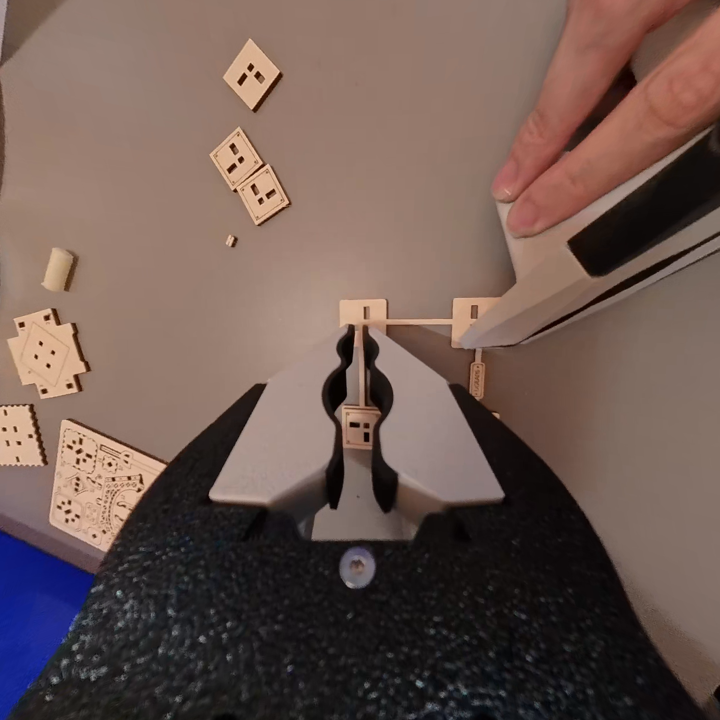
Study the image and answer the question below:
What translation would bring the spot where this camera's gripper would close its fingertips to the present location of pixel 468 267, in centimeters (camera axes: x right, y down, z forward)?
(5.4, -3.2, -0.2)

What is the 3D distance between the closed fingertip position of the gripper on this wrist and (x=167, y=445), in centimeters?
15.6

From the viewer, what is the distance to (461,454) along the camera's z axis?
0.074 metres

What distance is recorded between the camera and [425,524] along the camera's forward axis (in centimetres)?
5.9

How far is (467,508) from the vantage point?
6.3 cm

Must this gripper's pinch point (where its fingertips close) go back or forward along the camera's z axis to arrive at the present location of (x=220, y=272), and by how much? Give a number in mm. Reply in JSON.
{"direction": "forward", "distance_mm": 23}

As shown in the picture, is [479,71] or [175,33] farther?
[175,33]

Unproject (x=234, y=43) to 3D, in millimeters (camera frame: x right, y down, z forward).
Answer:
(-64, -162, 154)

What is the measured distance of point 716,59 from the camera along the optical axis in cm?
6.7

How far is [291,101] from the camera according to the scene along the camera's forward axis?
0.504 feet

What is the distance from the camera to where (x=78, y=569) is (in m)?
0.236

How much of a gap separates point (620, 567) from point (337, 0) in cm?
31.7

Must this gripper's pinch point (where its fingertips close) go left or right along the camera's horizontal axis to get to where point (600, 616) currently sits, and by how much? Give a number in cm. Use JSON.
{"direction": "right", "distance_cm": 3.8}

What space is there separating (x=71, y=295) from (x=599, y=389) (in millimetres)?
315

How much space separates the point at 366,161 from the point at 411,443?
14.3 centimetres

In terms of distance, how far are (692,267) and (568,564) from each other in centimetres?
15.6

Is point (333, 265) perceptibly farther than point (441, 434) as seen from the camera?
Yes

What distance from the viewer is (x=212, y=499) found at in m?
0.064

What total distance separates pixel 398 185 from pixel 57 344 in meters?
0.240

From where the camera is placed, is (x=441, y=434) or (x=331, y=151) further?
(x=331, y=151)

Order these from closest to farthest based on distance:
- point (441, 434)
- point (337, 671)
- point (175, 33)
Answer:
point (337, 671) → point (441, 434) → point (175, 33)

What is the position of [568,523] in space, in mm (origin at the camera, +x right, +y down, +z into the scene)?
(42, 33, 60)

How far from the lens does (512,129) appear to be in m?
0.138

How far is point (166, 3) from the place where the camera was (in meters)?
0.157

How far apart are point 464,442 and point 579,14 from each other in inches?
4.82

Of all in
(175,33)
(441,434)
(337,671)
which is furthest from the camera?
(175,33)

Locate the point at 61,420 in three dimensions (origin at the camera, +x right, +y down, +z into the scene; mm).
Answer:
(-213, 43, 216)
